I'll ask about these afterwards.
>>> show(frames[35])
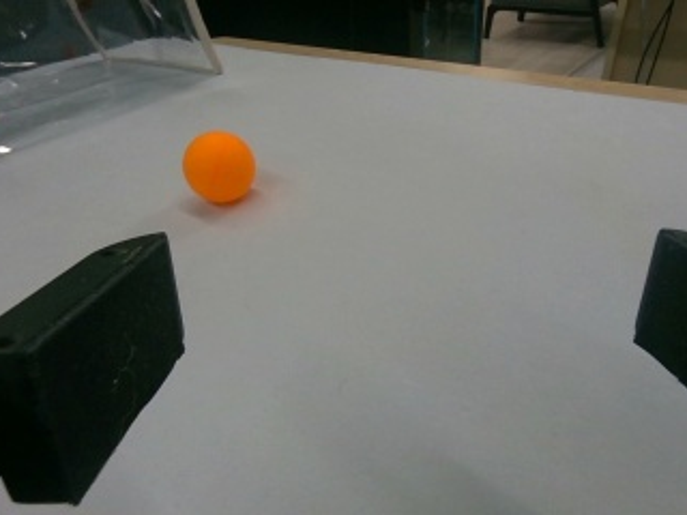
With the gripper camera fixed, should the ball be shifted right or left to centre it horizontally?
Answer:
Right.
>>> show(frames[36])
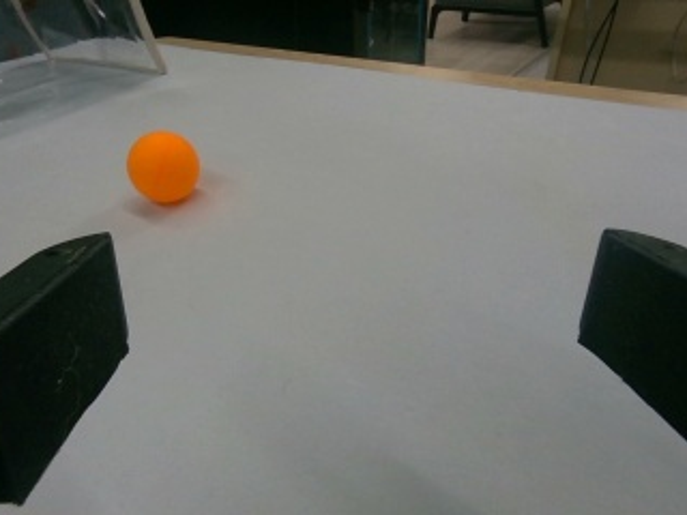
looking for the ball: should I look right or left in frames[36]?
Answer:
Left.
